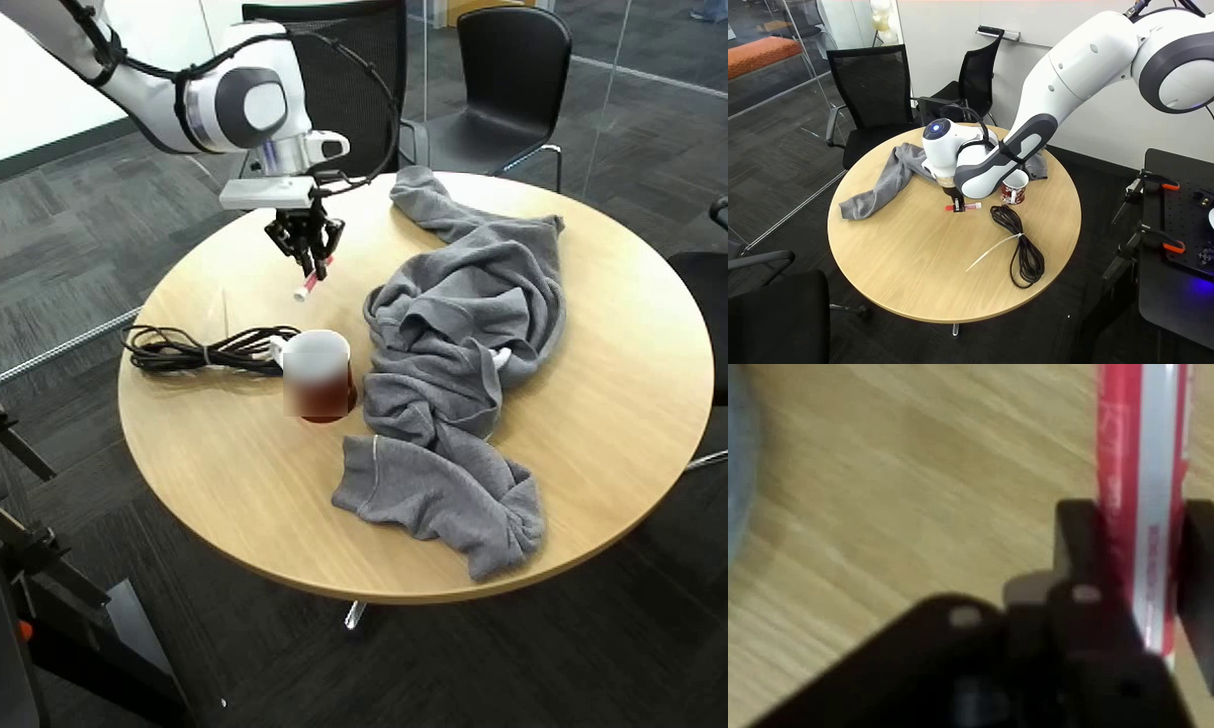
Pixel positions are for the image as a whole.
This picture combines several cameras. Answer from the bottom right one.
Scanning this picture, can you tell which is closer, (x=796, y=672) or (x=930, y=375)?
(x=930, y=375)

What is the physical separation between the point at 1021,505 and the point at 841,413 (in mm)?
54

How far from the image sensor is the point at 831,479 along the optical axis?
23.1cm

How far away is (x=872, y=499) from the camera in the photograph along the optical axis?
0.231 meters

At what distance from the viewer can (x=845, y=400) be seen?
224 mm

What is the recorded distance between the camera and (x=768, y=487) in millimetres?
234

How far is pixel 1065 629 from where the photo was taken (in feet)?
0.397

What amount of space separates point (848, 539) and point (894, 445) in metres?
0.030

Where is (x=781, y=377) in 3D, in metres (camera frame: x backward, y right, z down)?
(-0.224, -0.051, -0.045)

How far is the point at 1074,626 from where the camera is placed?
121 millimetres

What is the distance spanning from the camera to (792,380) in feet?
0.736

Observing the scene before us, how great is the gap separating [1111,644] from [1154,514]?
5.2cm

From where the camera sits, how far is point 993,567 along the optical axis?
23.2 centimetres

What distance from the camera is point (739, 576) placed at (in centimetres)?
24.4

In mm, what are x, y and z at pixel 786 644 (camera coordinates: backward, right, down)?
(-248, -53, 28)

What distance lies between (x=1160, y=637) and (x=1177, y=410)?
46mm

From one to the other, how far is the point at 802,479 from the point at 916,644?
0.418ft

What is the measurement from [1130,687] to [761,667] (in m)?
0.172

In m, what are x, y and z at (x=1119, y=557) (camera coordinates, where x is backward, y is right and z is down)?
(-0.167, 0.029, 0.002)
